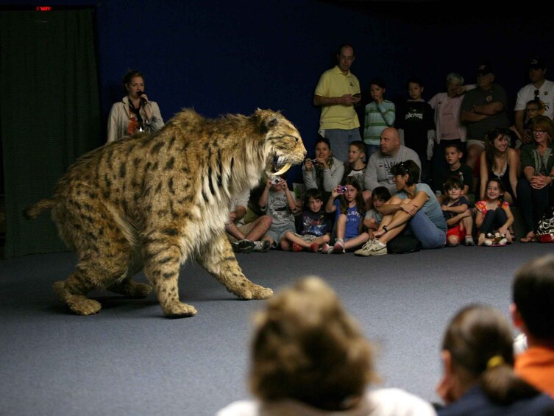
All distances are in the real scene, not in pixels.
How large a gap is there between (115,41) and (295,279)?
3.73 meters

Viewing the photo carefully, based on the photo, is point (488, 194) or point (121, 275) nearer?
point (121, 275)

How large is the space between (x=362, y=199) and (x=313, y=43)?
8.87 ft

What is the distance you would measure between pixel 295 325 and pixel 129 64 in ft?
25.2

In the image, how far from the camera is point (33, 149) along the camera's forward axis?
846 cm

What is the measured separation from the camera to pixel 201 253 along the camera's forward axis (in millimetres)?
5453

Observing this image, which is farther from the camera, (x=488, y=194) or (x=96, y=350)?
(x=488, y=194)

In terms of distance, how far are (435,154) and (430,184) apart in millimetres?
401

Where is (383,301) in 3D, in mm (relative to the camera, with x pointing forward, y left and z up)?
(5428, -735, -643)

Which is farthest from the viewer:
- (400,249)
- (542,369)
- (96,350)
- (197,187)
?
(400,249)

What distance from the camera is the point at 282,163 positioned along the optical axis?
5512mm

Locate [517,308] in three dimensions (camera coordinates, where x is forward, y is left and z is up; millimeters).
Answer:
(2285, -699, -291)

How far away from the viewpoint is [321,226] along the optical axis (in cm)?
846

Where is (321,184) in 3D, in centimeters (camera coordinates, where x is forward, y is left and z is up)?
(900, -50, 27)

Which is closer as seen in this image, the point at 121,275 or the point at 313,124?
the point at 121,275

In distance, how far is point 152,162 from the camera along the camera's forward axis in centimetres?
536

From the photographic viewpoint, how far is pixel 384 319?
4.87 m

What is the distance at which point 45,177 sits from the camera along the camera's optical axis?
28.0 ft

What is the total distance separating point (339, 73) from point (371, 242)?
290cm

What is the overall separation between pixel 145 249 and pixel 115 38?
14.0 feet

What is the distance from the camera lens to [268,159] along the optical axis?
18.0ft

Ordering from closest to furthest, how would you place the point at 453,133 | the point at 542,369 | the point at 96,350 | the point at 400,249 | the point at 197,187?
the point at 542,369, the point at 96,350, the point at 197,187, the point at 400,249, the point at 453,133

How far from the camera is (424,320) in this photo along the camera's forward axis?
482 cm
